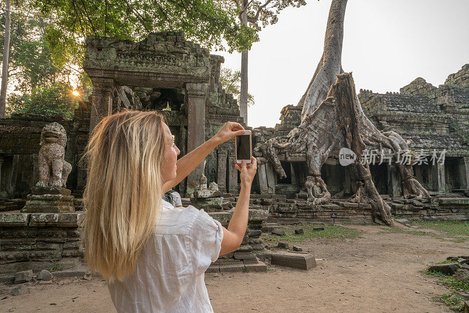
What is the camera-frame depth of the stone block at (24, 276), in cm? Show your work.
Edge pixels: (14, 278), (33, 274)
True size parallel to the image plane ≈ 25.9 cm
Size in pixels = √((33 − 14)² + (278 − 274)²) = 19 px
Focal length ≈ 270 px
Depth = focal length × true size / size in pixels = 270 × 25.9 / 19 = 368.1 cm
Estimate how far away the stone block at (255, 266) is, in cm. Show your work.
Edge pixels: (244, 266), (266, 266)
True size parallel to the image plane ≈ 37.0 cm
Size in pixels = 266 − 244 = 22 px
Depth = focal length × true size / size in pixels = 270 × 37.0 / 22 = 454.1 cm
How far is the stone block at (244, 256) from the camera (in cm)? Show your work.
Edge pixels: (233, 256), (256, 256)
True size parallel to the image plane ≈ 38.6 cm
Size in pixels = 256 − 233 = 23 px
Depth = focal length × true size / size in pixels = 270 × 38.6 / 23 = 453.1 cm
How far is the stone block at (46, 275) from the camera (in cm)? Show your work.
Edge pixels: (37, 276), (52, 276)
True size parallel to the image plane ≈ 21.8 cm
Size in pixels = 52 − 37 = 15 px
Depth = focal length × true size / size in pixels = 270 × 21.8 / 15 = 392.4 cm
